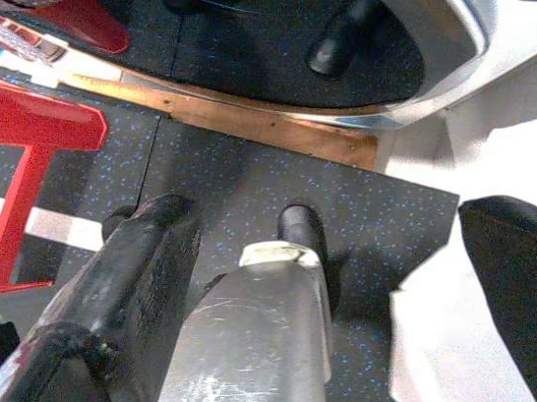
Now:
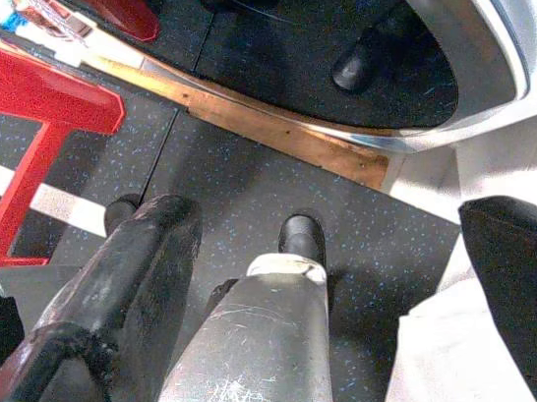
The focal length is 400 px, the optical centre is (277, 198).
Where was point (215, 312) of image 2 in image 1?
[197, 308]
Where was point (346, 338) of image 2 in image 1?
[359, 322]
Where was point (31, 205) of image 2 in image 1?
[28, 231]
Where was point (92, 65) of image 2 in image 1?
[70, 84]
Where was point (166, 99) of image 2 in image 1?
[148, 108]
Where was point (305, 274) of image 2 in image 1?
[296, 260]
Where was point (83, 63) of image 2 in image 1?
[60, 83]
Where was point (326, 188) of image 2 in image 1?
[317, 175]
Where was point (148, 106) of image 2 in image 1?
[129, 117]
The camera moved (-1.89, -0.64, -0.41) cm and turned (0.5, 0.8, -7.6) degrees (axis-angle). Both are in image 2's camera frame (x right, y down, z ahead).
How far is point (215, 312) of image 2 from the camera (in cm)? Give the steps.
Match in image 1: (197, 308)
Lens distortion: small
With the camera's turn undone = (197, 308) rotated by (-0.5, -0.8, 7.6) degrees = (177, 300)
Disparity in x = 177 - 215 = -38 px
Pixels from centre = 177 - 277 = -100 px
Depth = (focal length × move right - pixels from centre × move ahead) / disparity = (400 × (-1.89) - (-100) × (-0.41)) / (-38) = (-756 - 41) / (-38) = -797 / (-38) = 21.0 cm
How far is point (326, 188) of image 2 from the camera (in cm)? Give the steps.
Match in image 1: (317, 175)
Lens distortion: small
With the camera's turn undone = (317, 175) rotated by (-0.5, -0.8, 7.6) degrees = (314, 184)
Disparity in x = 314 - 326 = -12 px
Pixels from centre = 314 - 277 = 37 px
Depth = (focal length × move right - pixels from centre × move ahead) / disparity = (400 × (-1.89) - 37 × (-0.41)) / (-12) = (-756 - (-15.17)) / (-12) = -740.83 / (-12) = 61.7 cm
